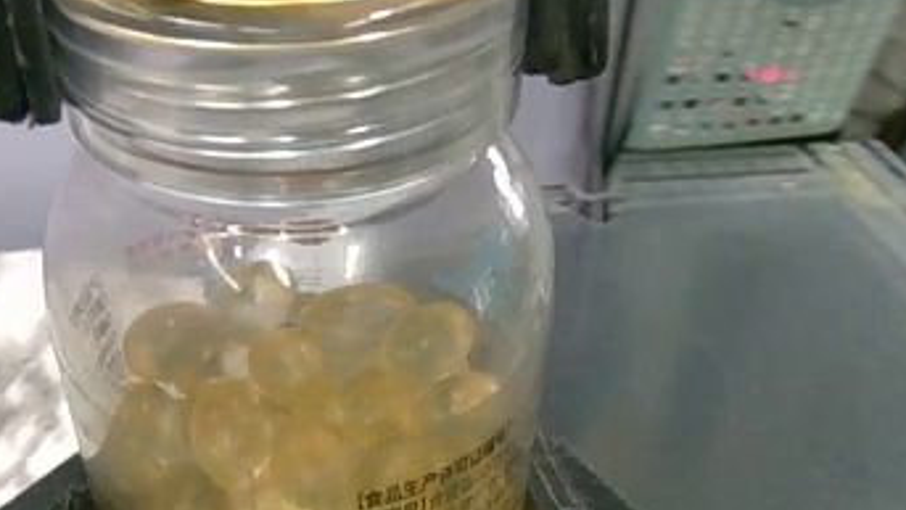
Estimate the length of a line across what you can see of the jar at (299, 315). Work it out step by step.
Actual span ≈ 4.9 cm
Opposite edges: (51, 319), (548, 311)
Span in pixels = sqrt((548 - 51)^2 + (319 - 311)^2) = 497 px
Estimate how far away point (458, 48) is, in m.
0.078
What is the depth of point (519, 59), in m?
0.087
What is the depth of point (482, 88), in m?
0.083
